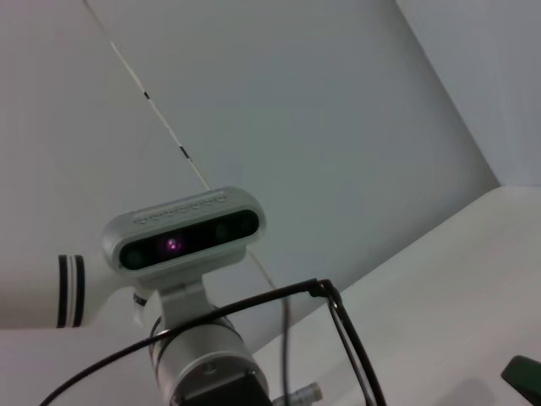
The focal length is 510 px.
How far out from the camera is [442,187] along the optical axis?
0.800 metres

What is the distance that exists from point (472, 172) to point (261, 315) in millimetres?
397

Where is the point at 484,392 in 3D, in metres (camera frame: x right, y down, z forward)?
(0.176, 0.159, 0.438)

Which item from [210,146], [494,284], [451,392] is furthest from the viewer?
[210,146]

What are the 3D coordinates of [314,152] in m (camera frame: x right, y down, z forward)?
(0.055, -0.075, 0.738)

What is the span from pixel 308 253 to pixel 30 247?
373mm

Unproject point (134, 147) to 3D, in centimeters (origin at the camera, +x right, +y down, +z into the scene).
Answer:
(-18.6, -7.5, 67.4)

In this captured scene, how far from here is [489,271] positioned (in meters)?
0.618

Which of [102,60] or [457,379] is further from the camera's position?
[102,60]

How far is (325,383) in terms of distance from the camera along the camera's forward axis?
58.6 cm

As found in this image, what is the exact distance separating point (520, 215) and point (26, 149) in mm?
657

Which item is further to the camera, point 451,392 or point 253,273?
point 253,273

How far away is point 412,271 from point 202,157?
338 millimetres

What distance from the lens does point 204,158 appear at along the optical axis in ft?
2.290

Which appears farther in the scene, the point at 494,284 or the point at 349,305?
the point at 349,305

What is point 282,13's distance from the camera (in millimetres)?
706

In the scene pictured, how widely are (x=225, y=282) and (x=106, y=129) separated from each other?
0.852 feet

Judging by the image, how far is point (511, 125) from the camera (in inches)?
27.87

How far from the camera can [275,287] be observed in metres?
0.742

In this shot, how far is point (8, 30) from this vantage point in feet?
2.040

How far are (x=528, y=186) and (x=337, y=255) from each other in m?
0.308

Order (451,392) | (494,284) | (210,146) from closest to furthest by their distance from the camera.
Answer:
(451,392) < (494,284) < (210,146)

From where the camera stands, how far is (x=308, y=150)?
2.413 feet
